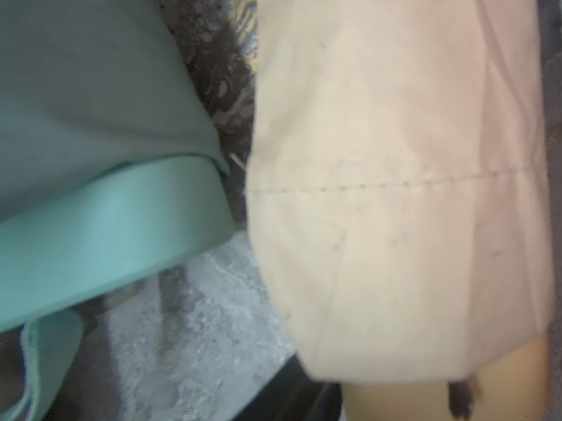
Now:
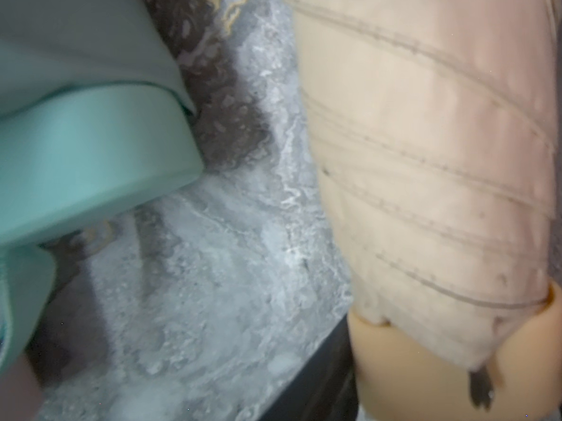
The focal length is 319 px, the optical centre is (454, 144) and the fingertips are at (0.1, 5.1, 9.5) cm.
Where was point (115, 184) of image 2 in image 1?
[156, 259]
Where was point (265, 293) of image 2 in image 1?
[284, 351]
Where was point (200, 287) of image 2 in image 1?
[218, 344]
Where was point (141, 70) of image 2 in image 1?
[186, 141]
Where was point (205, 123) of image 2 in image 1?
[235, 180]
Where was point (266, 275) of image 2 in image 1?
[287, 333]
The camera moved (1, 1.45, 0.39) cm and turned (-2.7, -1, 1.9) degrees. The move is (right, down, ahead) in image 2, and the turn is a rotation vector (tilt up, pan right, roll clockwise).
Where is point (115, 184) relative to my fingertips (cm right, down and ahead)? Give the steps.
In image 1: (156, 259)
Lens distortion: small, but non-square pixels can throw off triangulation
Estimated depth ~ 7.0 cm
Right of the camera = (x - centre x) * depth / focal length = (115 - 454) * 7.0 / 319 = -7.4 cm
Down from the camera = (y - centre y) * depth / focal length = (184 - 144) * 7.0 / 319 = 0.9 cm
From the fingertips = (right, down, depth) - fingertips = (-7.4, 0.9, 7.0) - (0.1, 5.1, 9.5) = (-7.5, -4.2, -2.5) cm
Between the fingers? no
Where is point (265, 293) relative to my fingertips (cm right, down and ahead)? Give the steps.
In image 1: (284, 351)
Lens distortion: small, but non-square pixels can throw off triangulation
Estimated depth ~ 10.4 cm
Right of the camera ~ -6.2 cm
Down from the camera ~ 4.5 cm
From the fingertips = (right, down, depth) - fingertips = (-6.2, 4.5, 10.4) - (0.1, 5.1, 9.5) = (-6.3, -0.6, 0.9) cm
Between the fingers? no
